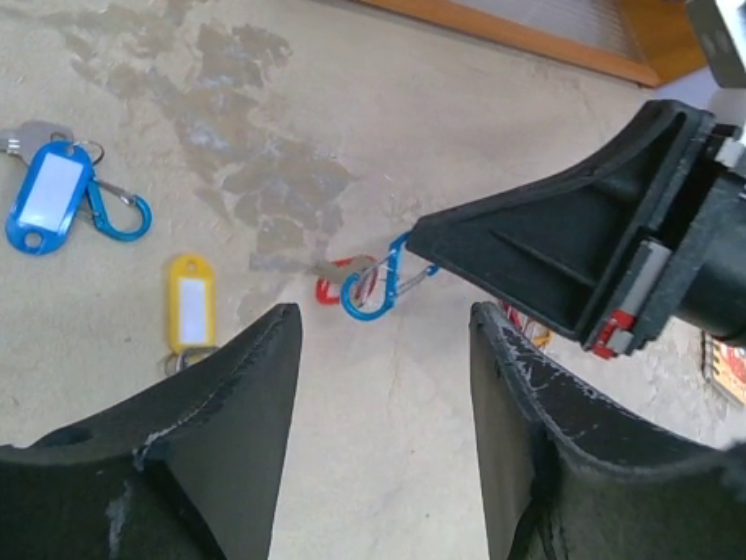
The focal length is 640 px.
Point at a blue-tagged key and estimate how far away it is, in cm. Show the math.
Pixel: (61, 172)
Edges: (26, 251), (73, 143)
Size in pixels = √((73 − 26)² + (251 − 143)²) = 118 px
Actual size ≈ 4.8 cm
Distance from the camera = focal length × actual size ÷ size in pixels = 640 × 4.8 ÷ 118 = 26.0 cm
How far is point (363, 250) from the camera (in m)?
0.372
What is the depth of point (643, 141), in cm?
23.6
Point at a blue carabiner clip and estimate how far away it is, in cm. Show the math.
Pixel: (97, 206)
Edges: (89, 200), (148, 227)
Size in pixels = √((148 − 89)² + (227 − 200)²) = 65 px
Actual size ≈ 2.7 cm
Distance from the camera = focal length × actual size ÷ size in pixels = 640 × 2.7 ÷ 65 = 26.6 cm
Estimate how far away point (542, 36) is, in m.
0.551
